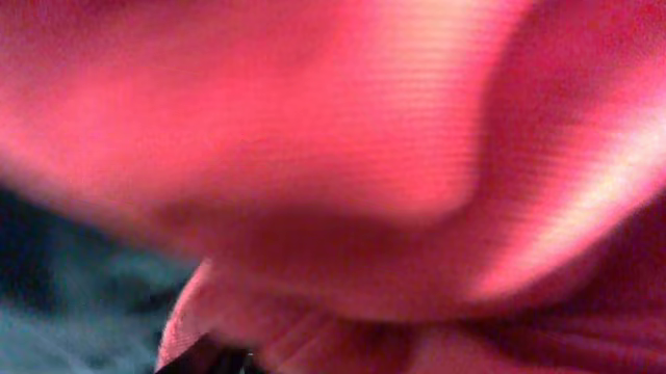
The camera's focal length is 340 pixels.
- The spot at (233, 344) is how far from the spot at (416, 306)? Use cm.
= 4.2
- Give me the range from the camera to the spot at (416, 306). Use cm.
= 8.0
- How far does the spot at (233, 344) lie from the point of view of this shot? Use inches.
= 2.7
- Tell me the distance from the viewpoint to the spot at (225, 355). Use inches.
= 2.5
